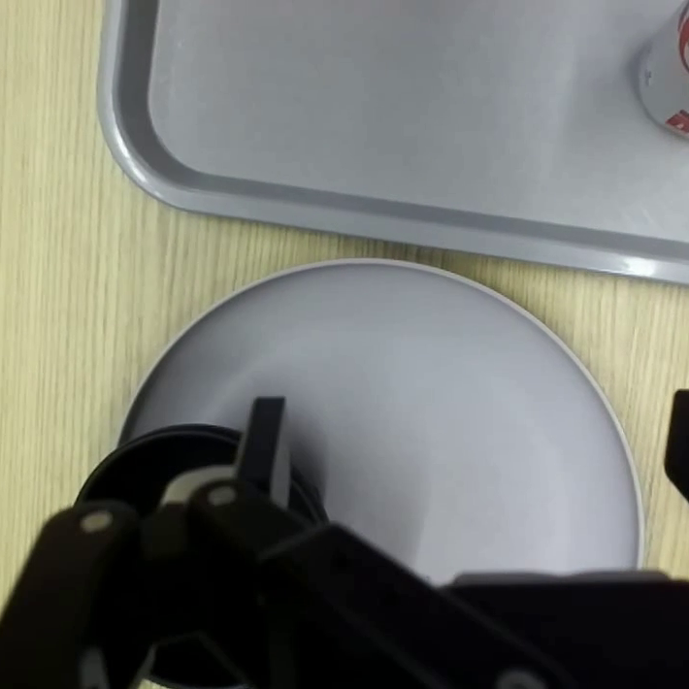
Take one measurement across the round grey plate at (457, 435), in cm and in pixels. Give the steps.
True span ≈ 23.2 cm
Edge pixels: (204, 314), (642, 520)
Span in the image = sqrt((642 - 204)^2 + (520 - 314)^2) = 484 px
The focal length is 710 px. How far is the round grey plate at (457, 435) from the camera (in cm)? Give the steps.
Depth = focal length * true span / span in the image = 710 * 23.2 / 484 = 34.0 cm
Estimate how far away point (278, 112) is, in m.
0.35
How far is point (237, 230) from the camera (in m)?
0.36
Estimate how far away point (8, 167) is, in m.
0.37
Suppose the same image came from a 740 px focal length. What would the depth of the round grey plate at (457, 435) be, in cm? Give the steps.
Depth = focal length * true span / span in the image = 740 * 23.2 / 484 = 35.5 cm
